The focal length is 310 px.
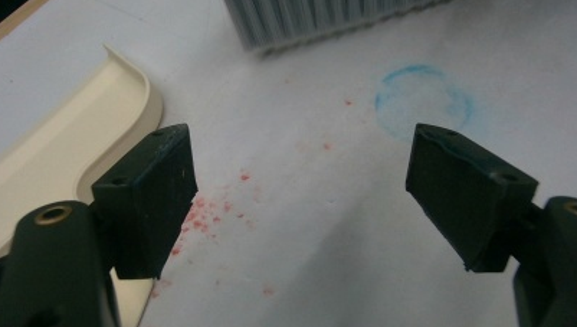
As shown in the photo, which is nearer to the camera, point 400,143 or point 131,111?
point 400,143

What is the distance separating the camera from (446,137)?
0.094 metres

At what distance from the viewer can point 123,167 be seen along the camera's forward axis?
8.0 centimetres

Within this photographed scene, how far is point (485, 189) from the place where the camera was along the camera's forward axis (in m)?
0.075

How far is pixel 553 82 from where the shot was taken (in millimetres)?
148

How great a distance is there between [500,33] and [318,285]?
0.531ft

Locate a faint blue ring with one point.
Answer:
(425, 100)

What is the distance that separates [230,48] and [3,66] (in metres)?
0.237

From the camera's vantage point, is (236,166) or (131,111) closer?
(236,166)

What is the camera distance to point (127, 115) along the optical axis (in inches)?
8.26

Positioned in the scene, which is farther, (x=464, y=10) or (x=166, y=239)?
(x=464, y=10)

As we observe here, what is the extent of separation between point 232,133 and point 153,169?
103mm

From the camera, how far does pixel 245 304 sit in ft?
0.444

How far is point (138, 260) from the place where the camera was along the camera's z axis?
7.7 centimetres

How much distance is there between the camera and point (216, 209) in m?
0.161

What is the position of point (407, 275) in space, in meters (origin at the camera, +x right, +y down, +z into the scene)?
(0.048, 0.045, 0.125)

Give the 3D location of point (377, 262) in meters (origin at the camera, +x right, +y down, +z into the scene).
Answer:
(0.037, 0.042, 0.131)

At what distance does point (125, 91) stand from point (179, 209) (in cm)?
16.5
